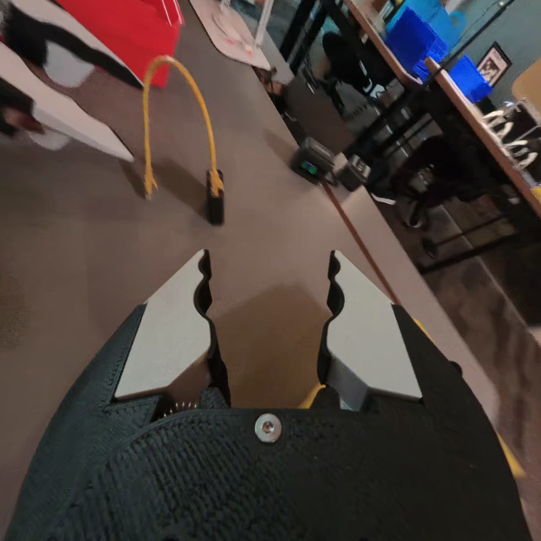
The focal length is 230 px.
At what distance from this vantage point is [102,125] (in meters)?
0.184

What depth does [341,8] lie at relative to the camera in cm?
152.5

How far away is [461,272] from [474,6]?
114.63 inches

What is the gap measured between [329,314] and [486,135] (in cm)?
147.2

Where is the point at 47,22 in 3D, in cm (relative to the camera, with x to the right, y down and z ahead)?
(-17.2, -19.1, 17.5)

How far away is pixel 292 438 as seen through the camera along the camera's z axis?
0.159 ft

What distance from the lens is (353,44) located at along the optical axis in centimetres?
151.5

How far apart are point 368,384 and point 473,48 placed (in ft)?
13.560

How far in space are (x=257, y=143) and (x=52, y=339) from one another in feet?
1.456

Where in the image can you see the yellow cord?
[199, 97]

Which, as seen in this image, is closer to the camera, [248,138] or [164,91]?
[164,91]

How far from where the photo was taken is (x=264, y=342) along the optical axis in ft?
0.970

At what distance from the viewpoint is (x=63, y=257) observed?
22.5cm

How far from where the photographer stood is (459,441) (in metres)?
0.051

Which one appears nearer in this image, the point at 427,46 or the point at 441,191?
the point at 427,46

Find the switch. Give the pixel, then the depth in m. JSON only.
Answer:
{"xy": [215, 199], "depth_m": 0.287}

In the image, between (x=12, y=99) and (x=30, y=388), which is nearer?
(x=12, y=99)

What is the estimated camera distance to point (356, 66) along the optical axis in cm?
201.0

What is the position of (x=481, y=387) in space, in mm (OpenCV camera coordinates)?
(479, 264, 514)
